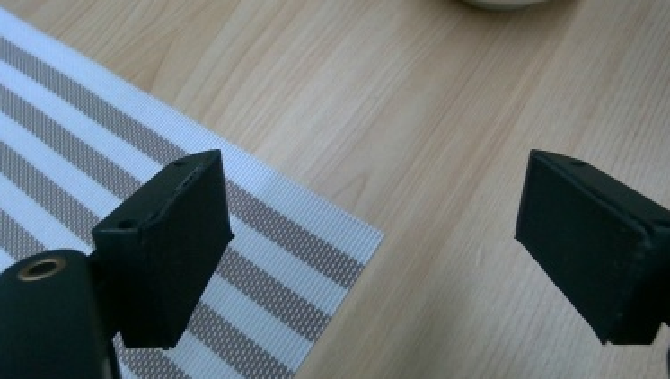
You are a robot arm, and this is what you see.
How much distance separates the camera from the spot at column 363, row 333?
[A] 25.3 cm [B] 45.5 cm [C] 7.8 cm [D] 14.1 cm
D
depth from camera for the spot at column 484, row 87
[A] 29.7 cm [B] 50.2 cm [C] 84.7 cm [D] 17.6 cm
D
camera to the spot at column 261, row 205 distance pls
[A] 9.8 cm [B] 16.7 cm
B
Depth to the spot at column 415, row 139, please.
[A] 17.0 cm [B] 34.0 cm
A
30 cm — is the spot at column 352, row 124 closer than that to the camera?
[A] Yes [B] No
A
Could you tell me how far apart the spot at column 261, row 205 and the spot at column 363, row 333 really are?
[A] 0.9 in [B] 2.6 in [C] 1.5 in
B
